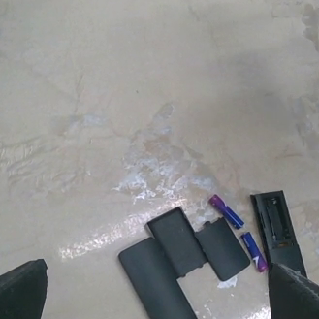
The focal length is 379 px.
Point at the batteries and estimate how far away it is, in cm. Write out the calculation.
Position in the image: (226, 209)
Opposite edges: (211, 197), (241, 227)
Span in the image = √((241 - 211)² + (227 - 197)²) = 42 px
Real span ≈ 4.3 cm
Depth = focal length · real span / span in the image = 379 · 4.3 / 42 = 38.8 cm
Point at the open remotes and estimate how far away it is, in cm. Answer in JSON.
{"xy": [171, 312], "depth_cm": 34.1}
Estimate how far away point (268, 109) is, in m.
0.443
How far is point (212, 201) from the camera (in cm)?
38.9
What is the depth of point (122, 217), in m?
0.365
